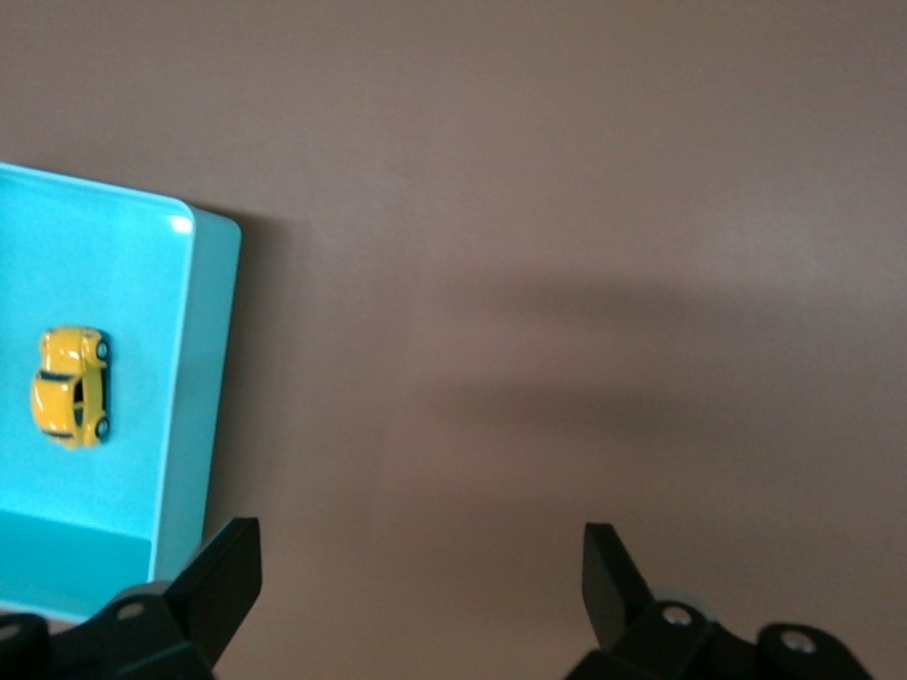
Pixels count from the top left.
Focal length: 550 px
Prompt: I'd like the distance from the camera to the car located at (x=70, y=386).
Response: ~446 mm

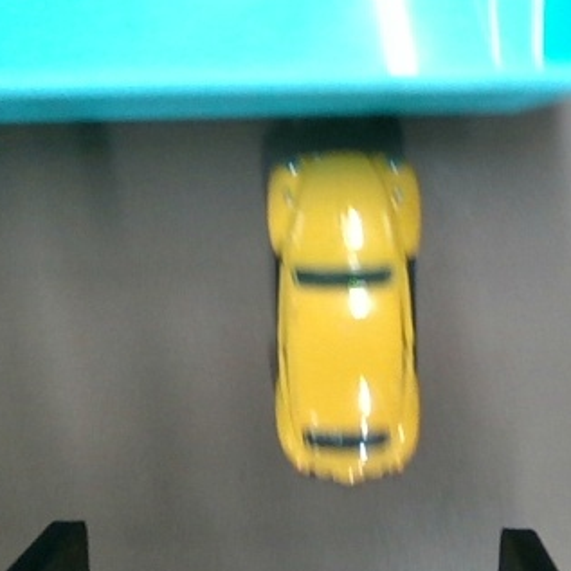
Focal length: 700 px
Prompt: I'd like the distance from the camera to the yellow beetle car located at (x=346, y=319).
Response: ~212 mm

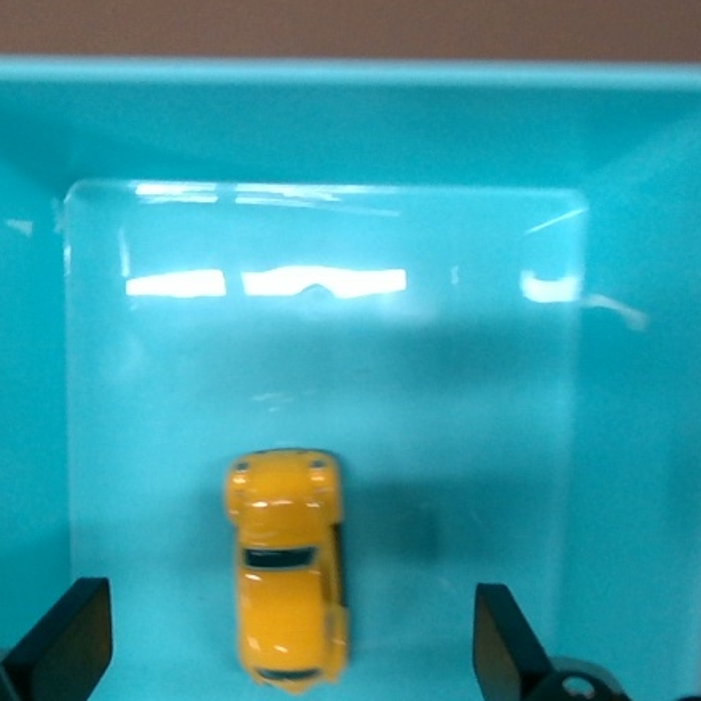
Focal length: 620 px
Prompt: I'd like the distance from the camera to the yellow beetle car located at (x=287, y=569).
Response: ~246 mm

